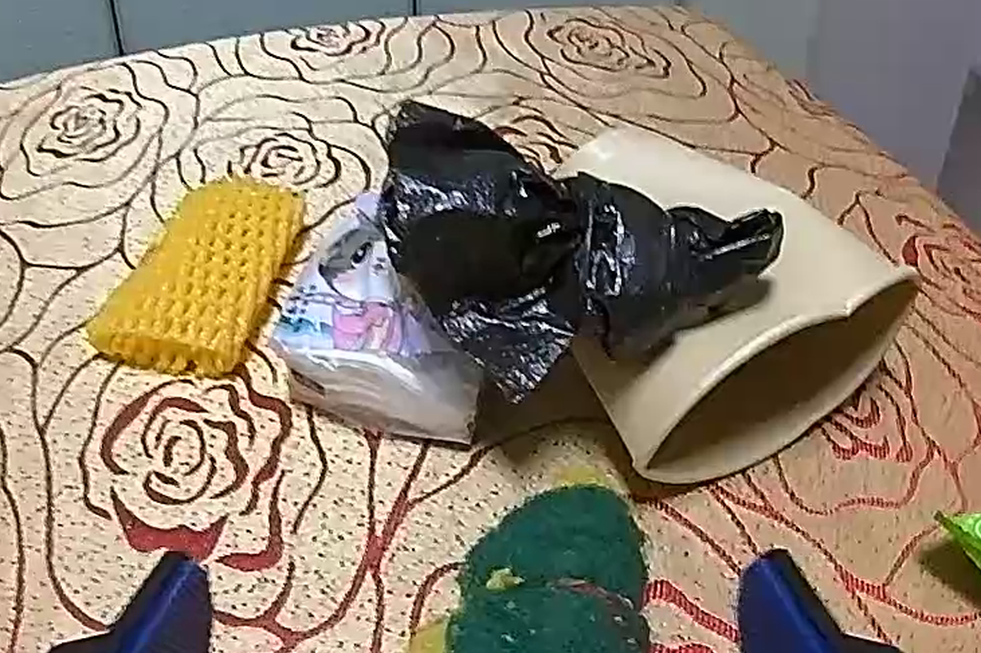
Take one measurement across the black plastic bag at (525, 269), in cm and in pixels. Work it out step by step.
True span: about 7.1 cm
Opposite edges: (383, 225), (697, 322)
Span in the image = sqrt((697 - 383)^2 + (322 - 225)^2) = 329 px
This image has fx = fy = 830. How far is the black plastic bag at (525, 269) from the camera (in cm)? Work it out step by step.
Distance = focal length * true span / span in the image = 830 * 7.1 / 329 = 17.9 cm
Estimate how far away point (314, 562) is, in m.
0.177
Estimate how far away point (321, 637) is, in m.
0.163
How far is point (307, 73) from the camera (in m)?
0.388
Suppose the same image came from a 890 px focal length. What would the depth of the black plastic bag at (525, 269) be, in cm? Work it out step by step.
Distance = focal length * true span / span in the image = 890 * 7.1 / 329 = 19.2 cm
